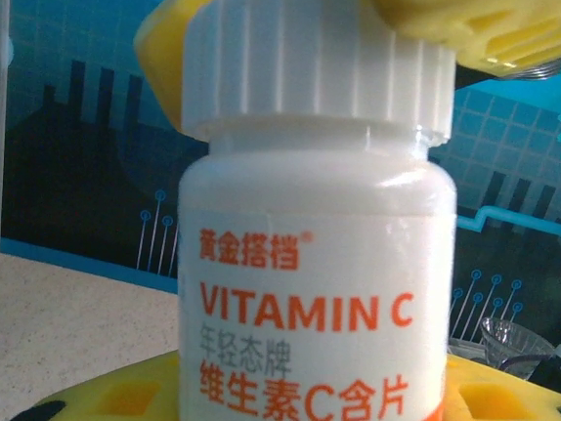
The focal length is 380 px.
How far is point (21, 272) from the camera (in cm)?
53.4
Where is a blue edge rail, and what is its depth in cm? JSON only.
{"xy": [10, 247], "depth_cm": 62.7}
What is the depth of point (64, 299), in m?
0.50
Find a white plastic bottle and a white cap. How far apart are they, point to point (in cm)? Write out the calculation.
White plastic bottle: pixel (318, 210), depth ≈ 4.9 cm
White cap: pixel (270, 54), depth ≈ 5.0 cm
Offset in the image plane ≈ 2.2 cm
Depth offset = 5.0 - 4.9 = 0.1 cm
Total distance = √(offset in the image plane² + depth offset²) = √(2.2² + 0.1²) = 2.2 cm
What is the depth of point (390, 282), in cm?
5.2
